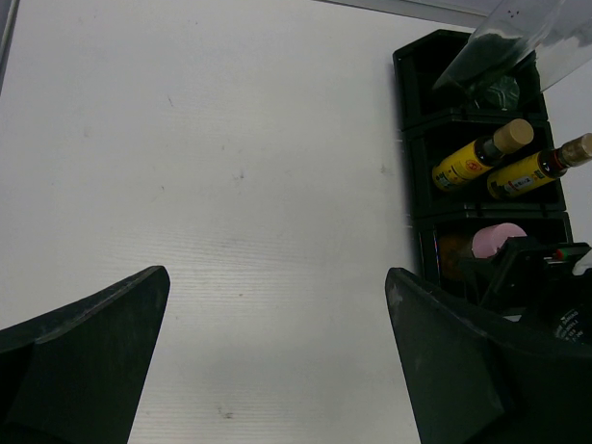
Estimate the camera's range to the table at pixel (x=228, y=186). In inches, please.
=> 18.3
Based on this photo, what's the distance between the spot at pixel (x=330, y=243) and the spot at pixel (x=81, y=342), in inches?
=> 15.5
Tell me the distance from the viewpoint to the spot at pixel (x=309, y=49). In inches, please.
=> 21.1
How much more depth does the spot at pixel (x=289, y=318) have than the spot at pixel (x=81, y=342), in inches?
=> 13.8
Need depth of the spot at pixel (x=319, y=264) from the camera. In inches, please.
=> 18.1
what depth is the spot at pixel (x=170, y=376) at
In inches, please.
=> 15.7
